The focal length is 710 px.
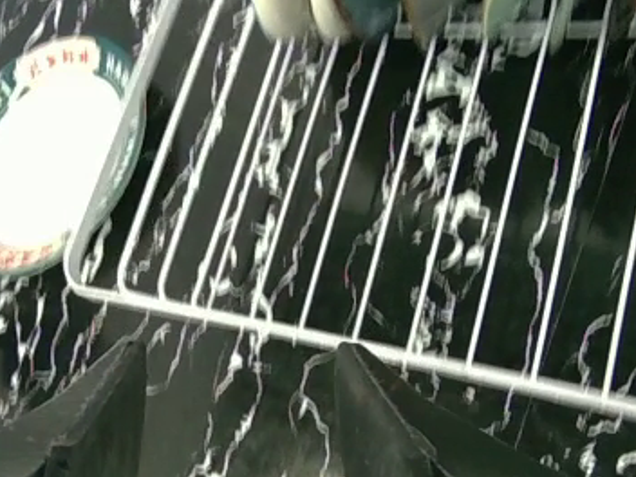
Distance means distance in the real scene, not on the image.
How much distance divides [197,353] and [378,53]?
21.8 centimetres

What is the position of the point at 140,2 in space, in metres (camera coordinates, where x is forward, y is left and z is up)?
(0.564, 0.143, 0.189)

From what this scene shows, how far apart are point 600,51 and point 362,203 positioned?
149 mm

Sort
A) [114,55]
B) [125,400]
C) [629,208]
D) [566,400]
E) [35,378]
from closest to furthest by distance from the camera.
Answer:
[125,400] < [566,400] < [629,208] < [35,378] < [114,55]

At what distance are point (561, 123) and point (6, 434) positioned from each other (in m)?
0.359

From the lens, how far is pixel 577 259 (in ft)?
1.192

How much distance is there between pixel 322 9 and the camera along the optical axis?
1.150 feet

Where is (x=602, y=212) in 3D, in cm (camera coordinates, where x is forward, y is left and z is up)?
(36.8, -14.1, 1.3)

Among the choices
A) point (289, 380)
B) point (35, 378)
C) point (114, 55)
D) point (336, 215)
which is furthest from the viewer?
point (114, 55)

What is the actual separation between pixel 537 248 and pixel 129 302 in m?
0.245

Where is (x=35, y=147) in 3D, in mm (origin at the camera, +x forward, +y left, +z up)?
(538, 222, 72)

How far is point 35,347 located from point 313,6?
0.971 ft

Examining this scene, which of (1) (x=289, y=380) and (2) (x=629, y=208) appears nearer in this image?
(2) (x=629, y=208)

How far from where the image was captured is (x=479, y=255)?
0.382 metres

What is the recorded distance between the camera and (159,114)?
1.673ft

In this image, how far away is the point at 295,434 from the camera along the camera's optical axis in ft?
1.250

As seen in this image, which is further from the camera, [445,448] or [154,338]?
[154,338]

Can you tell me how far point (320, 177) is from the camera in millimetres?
438

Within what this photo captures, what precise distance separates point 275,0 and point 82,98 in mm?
242

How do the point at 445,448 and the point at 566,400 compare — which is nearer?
the point at 445,448

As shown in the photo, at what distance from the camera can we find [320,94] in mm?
461

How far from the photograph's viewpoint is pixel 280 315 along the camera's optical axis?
0.412 meters

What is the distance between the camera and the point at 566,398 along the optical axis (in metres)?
0.338
